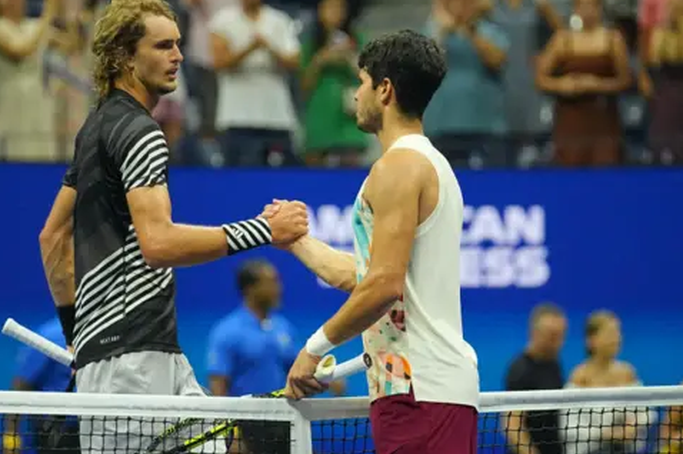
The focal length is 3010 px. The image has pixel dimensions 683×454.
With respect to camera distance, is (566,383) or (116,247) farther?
(566,383)

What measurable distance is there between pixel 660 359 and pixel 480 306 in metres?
1.39

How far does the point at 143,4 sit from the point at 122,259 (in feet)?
3.02

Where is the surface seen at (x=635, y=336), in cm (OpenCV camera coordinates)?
(217, 81, 2221)

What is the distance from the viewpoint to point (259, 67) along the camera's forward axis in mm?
22292

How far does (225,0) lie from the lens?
908 inches

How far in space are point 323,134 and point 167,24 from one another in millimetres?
12224

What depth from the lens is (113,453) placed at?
10398 millimetres

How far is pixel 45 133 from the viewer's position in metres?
21.9

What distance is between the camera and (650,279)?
884 inches

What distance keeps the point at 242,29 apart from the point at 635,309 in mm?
3588

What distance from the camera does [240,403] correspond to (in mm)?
10371

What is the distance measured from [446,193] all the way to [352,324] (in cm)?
58

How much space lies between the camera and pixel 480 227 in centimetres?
2196

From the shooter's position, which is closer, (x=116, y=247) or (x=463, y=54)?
(x=116, y=247)

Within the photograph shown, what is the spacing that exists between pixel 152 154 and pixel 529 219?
40.2 feet

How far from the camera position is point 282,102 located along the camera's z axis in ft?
73.6

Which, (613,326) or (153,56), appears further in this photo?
(613,326)

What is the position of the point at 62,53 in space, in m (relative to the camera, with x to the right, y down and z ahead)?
(-2.06, -1.28, 22.18)

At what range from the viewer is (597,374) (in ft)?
66.9

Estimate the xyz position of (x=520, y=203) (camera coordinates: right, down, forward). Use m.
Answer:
(1.31, -0.17, 21.93)
